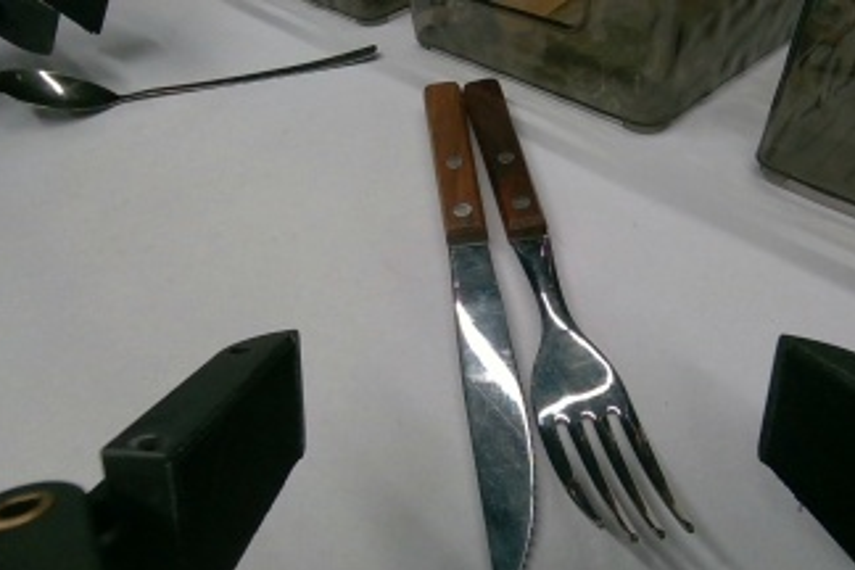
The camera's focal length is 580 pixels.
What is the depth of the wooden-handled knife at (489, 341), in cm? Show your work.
True size ≈ 1.4 cm
Edges: (459, 346), (509, 339)
Apparent size = √((509 - 459)² + (346 - 339)²) = 50 px
Distance from the camera = focal length × true size / apparent size = 580 × 1.4 / 50 = 16.2 cm
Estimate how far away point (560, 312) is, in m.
0.162
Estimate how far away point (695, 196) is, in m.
0.193
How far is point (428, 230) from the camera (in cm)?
19.5
